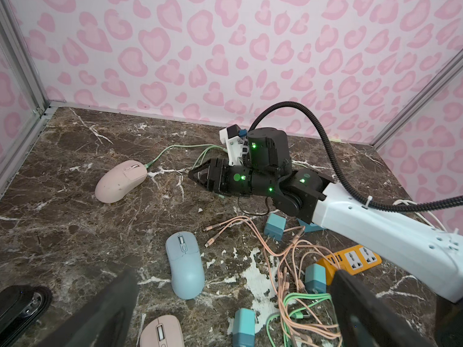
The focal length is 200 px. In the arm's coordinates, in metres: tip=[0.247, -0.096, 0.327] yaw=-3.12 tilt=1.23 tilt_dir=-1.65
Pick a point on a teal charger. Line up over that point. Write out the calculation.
Teal charger: at (243, 326)
Where the gripper would land: (178, 339)
Error right in the image ≈ 0.097 m
Error up in the image ≈ 0.016 m
Image right, in the arm's axes = (cos(yaw), sin(yaw)) = (cos(-3.12), sin(-3.12)) = (-1.000, -0.022)
Image up, in the arm's axes = (-sin(yaw), cos(yaw)) = (0.022, -1.000)
Move = error right · image right + error up · image up = 0.097 · (-1.000, -0.022) + 0.016 · (0.022, -1.000) = (-0.097, -0.018) m
New position = tip + move = (0.247, -0.096) + (-0.097, -0.018) = (0.150, -0.114) m
Distance to move = √((-0.097)² + (-0.018)²) = 0.099 m
Lined up before moving (within 0.02 m)? 0.099 ≥ 0.02, so no
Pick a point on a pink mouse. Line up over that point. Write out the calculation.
Pink mouse: at (127, 175)
Where the gripper would land: (178, 339)
Error right in the image ≈ -0.152 m
Error up in the image ≈ 0.253 m
Image right, in the arm's axes = (cos(yaw), sin(yaw)) = (cos(-3.12), sin(-3.12)) = (-1.000, -0.022)
Image up, in the arm's axes = (-sin(yaw), cos(yaw)) = (0.022, -1.000)
Move = error right · image right + error up · image up = -0.152 · (-1.000, -0.022) + 0.253 · (0.022, -1.000) = (0.158, -0.250) m
New position = tip + move = (0.247, -0.096) + (0.158, -0.250) = (0.405, -0.346) m
Distance to move = √(0.158² + (-0.250)²) = 0.296 m
Lined up before moving (within 0.02 m)? 0.296 ≥ 0.02, so no
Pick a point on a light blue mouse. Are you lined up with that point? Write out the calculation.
Light blue mouse: at (182, 248)
Where the gripper would land: (178, 339)
Error right in the image ≈ -0.014 m
Error up in the image ≈ 0.121 m
Image right, in the arm's axes = (cos(yaw), sin(yaw)) = (cos(-3.12), sin(-3.12)) = (-1.000, -0.022)
Image up, in the arm's axes = (-sin(yaw), cos(yaw)) = (0.022, -1.000)
Move = error right · image right + error up · image up = -0.014 · (-1.000, -0.022) + 0.121 · (0.022, -1.000) = (0.017, -0.121) m
New position = tip + move = (0.247, -0.096) + (0.017, -0.121) = (0.264, -0.217) m
Distance to move = √(0.017² + (-0.121)²) = 0.122 m
Lined up (within 0.02 m)? 0.122 ≥ 0.02, so no
